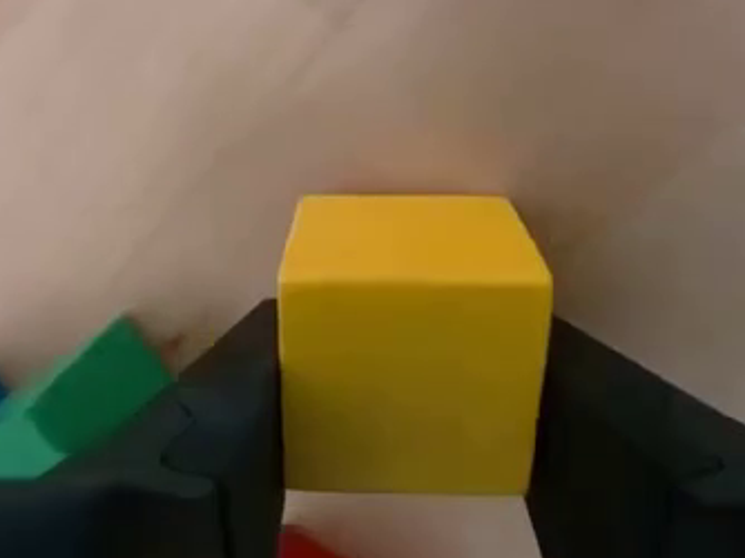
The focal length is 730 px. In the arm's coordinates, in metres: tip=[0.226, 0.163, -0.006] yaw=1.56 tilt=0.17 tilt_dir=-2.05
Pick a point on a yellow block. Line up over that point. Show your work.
Yellow block: at (413, 282)
Going straight down, the gripper lands at: (394, 346)
Gap right in the picture ≈ 0.004 m
Gap up in the picture ≈ 0.020 m
Picture right, in the arm's axes = (cos(yaw), sin(yaw)) = (cos(1.56), sin(1.56)) = (0.011, 1.000)
Picture up, in the arm's axes = (-sin(yaw), cos(yaw)) = (-1.000, 0.011)
Move = gap right * picture right + gap up * picture up = 0.004 * (0.011, 1.000) + 0.020 * (-1.000, 0.011) = (-0.020, 0.004) m
Target = tip + move = (0.226, 0.163) + (-0.020, 0.004) = (0.206, 0.167) m
Length of the move = sqrt((-0.020)^2 + 0.004^2) = 0.02040 m
Lined up before the move (within 0.02 m)? 0.02040 >= 0.02, so no
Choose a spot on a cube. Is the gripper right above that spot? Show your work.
Cube: at (50, 422)
Going straight down, the gripper lands at: (394, 346)
Gap right in the picture ≈ -0.046 m
Gap up in the picture ≈ -0.005 m
Picture right, in the arm's axes = (cos(yaw), sin(yaw)) = (cos(1.56), sin(1.56)) = (0.011, 1.000)
Picture up, in the arm's axes = (-sin(yaw), cos(yaw)) = (-1.000, 0.011)
Move = gap right * picture right + gap up * picture up = -0.046 * (0.011, 1.000) + (-0.005) * (-1.000, 0.011) = (0.004, -0.046) m
Target = tip + move = (0.226, 0.163) + (0.004, -0.046) = (0.230, 0.117) m
Length of the move = sqrt(0.004^2 + (-0.046)^2) = 0.046 m
Lined up (within 0.02 m)? 0.046 >= 0.02, so no
